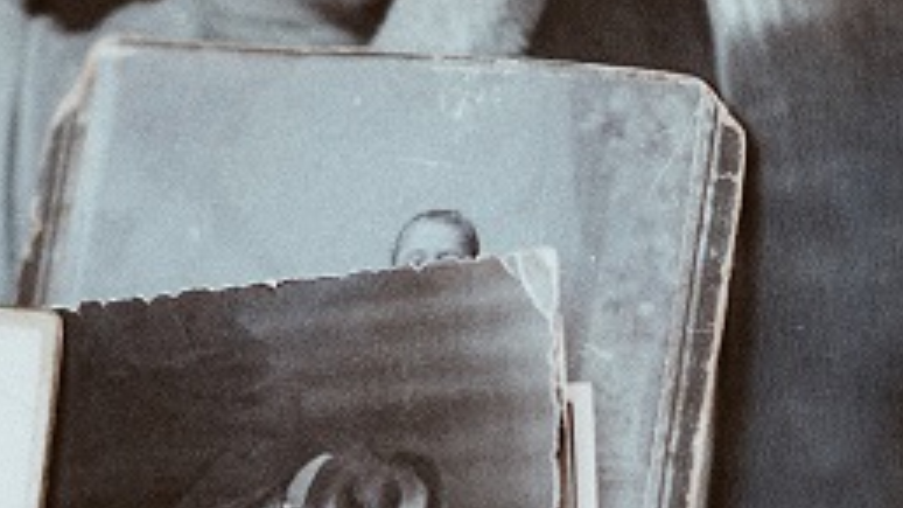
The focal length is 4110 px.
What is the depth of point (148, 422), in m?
0.590
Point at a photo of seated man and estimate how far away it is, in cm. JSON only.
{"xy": [309, 502], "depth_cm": 58.2}
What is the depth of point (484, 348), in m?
0.575
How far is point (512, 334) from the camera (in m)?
0.575
